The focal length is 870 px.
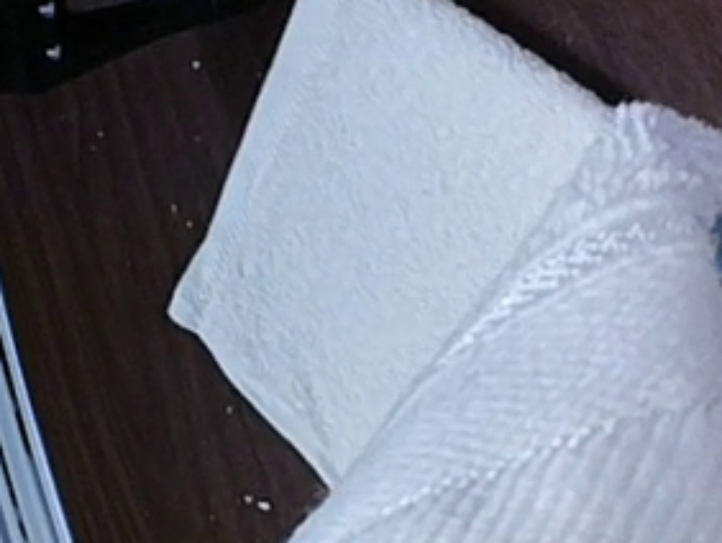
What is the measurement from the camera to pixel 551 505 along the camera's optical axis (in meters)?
0.068

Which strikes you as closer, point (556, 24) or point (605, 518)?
point (605, 518)

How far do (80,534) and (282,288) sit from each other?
0.166 meters

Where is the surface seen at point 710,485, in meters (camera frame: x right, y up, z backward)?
(0.029, -0.018, -0.066)

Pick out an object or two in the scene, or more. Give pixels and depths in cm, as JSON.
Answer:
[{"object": "towel", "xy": [487, 439], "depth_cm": 7.5}]

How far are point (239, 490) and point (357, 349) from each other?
0.235ft

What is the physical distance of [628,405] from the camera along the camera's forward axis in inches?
2.75

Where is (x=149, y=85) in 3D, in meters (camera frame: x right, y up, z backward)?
(-0.074, 0.065, -0.293)

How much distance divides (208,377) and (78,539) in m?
0.119

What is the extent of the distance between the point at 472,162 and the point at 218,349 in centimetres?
9.8

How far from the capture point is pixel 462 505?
0.239ft

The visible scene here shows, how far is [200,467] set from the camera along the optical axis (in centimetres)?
28.1

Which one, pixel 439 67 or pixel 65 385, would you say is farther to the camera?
pixel 65 385

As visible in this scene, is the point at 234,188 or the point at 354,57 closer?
the point at 354,57

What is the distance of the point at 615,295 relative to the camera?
0.076 m

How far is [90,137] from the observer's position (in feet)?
1.051

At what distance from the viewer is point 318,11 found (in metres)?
0.224

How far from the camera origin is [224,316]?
0.256 m
